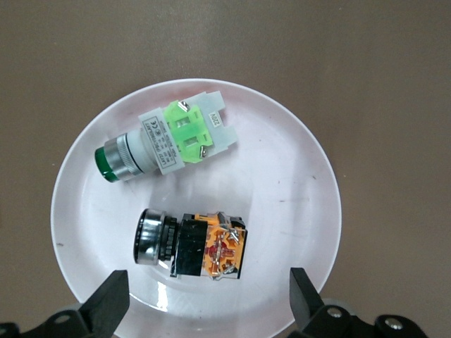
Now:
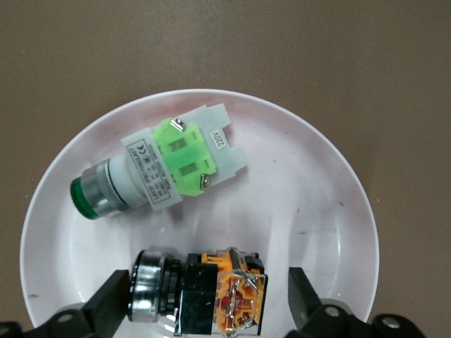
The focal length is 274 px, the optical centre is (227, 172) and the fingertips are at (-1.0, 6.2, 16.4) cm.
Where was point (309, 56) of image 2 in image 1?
[290, 56]
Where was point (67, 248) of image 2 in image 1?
[87, 209]
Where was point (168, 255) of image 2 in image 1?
[167, 214]
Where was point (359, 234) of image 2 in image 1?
[326, 203]
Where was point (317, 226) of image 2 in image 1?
[294, 196]
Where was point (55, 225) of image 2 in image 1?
[78, 189]
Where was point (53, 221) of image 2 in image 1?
[77, 185]
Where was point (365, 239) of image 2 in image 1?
[331, 208]
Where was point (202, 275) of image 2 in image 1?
[195, 228]
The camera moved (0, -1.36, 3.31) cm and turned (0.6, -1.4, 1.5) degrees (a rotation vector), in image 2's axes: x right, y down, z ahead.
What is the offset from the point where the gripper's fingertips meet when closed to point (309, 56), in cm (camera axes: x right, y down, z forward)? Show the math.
Match in image 1: (290, 56)
Lens distortion: small
Without the rotation = (290, 56) rotated by (-0.6, 1.4, -1.5) degrees = (294, 57)
Disparity in x = 294 - 309 = -15 px
Pixels from centre = 294 - 227 = 67 px
Depth = (focal length × move right - pixels from centre × move ahead) / disparity = (274 × 0 - 67 × 3.31) / (-15) = (0 - 221.77) / (-15) = -221.77 / (-15) = 14.8 cm
Right of the camera = (x - centre x) × depth / focal length = (309 - 227) × 14.8 / 274 = 4.4 cm
Down from the camera = (y - centre y) × depth / focal length = (56 - 172) × 14.8 / 274 = -6.3 cm
From the fingertips = (right, down, depth) - fingertips = (4.4, -6.3, 14.8) - (-1.0, 6.2, 16.4) = (5.4, -12.5, -1.6) cm
Between the fingers? no
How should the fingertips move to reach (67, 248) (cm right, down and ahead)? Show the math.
Match in image 1: (87, 209)
Lens distortion: small
Without the rotation = (87, 209) rotated by (-0.6, 1.4, -1.5) degrees = (96, 215)
Disparity in y = 215 - 248 = -33 px
Pixels from centre = 215 - 172 = 43 px
Depth = (focal length × move down - pixels from centre × move ahead) / disparity = (274 × (-1.36) - 43 × 3.31) / (-33) = (-372.64 - 142.33) / (-33) = -514.97 / (-33) = 15.6 cm
Right of the camera = (x - centre x) × depth / focal length = (67 - 227) × 15.6 / 274 = -9.1 cm
Down from the camera = (y - centre y) × depth / focal length = (248 - 172) × 15.6 / 274 = 4.3 cm
From the fingertips = (right, down, depth) - fingertips = (-9.1, 4.3, 15.6) - (-1.0, 6.2, 16.4) = (-8.1, -1.9, -0.8) cm
Between the fingers? no
